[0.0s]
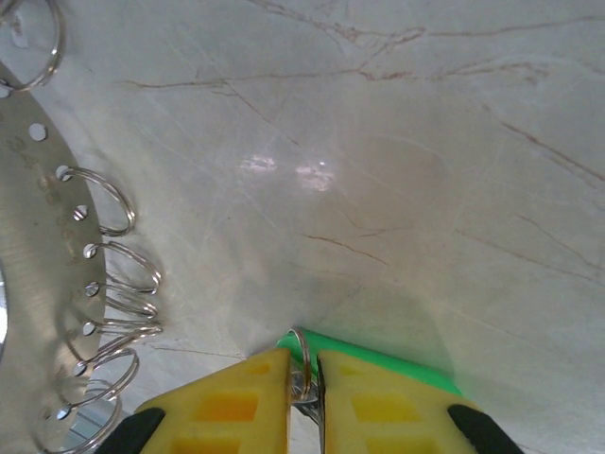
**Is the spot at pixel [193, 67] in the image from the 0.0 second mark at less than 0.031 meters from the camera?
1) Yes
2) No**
2

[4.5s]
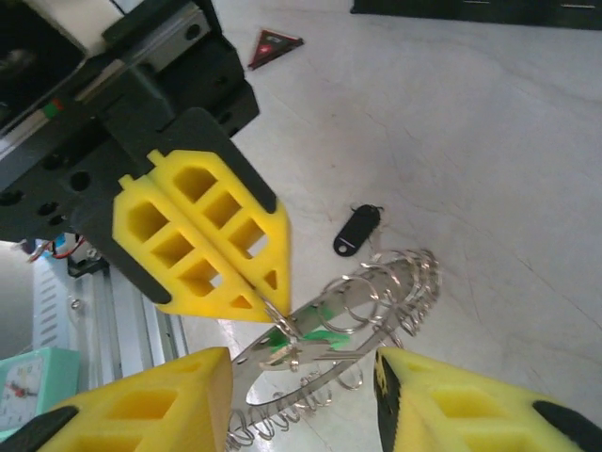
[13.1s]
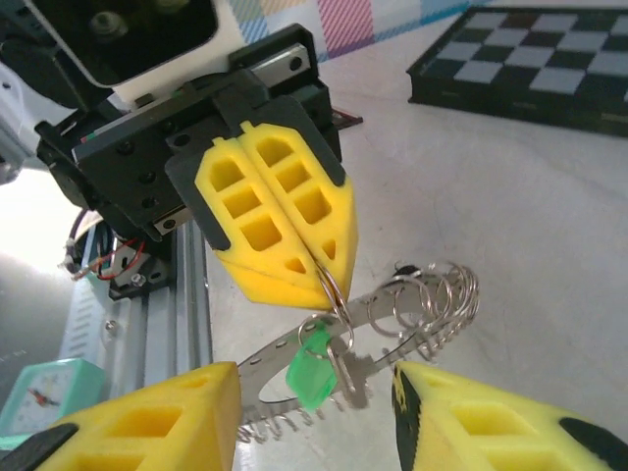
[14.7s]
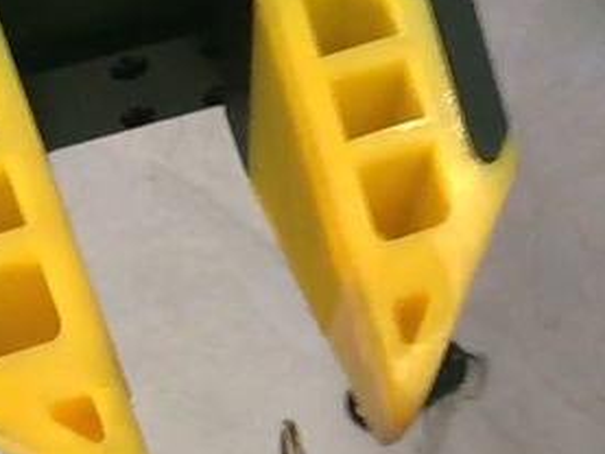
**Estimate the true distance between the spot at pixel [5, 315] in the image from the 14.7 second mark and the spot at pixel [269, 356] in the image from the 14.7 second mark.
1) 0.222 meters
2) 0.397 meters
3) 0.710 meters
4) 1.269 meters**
1

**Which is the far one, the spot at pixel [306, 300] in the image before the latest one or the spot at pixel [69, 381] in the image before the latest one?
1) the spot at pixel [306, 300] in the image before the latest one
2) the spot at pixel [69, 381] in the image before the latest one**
2

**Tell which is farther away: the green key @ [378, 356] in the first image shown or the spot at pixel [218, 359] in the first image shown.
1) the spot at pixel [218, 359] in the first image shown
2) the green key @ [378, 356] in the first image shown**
1

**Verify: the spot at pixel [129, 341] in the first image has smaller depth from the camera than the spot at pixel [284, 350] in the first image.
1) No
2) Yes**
1

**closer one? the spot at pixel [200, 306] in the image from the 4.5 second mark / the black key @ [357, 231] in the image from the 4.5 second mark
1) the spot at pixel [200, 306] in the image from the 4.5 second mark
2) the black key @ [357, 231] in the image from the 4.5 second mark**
1

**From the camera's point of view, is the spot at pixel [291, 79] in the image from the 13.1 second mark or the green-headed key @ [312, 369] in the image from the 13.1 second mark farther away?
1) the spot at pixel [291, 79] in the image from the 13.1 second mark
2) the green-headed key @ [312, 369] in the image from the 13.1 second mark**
1

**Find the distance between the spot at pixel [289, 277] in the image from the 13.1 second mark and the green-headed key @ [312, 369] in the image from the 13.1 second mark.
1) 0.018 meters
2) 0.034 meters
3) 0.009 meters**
2

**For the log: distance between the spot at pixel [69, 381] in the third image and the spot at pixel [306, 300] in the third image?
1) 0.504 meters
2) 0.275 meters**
2

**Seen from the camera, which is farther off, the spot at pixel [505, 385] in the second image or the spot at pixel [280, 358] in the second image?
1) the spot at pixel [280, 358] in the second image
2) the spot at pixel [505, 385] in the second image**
1

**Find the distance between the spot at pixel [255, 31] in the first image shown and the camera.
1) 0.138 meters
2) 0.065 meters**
2

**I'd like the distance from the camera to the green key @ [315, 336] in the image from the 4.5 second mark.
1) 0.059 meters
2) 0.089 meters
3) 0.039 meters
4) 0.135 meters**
4

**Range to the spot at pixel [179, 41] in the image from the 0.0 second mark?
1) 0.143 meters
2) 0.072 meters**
2

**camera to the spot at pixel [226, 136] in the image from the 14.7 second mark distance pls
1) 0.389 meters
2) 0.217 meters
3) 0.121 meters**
1

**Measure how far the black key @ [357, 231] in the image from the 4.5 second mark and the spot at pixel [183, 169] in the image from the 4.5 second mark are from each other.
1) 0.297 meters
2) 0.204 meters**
2

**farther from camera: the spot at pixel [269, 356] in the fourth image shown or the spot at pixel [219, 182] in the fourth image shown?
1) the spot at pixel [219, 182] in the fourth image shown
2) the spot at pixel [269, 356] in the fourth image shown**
1

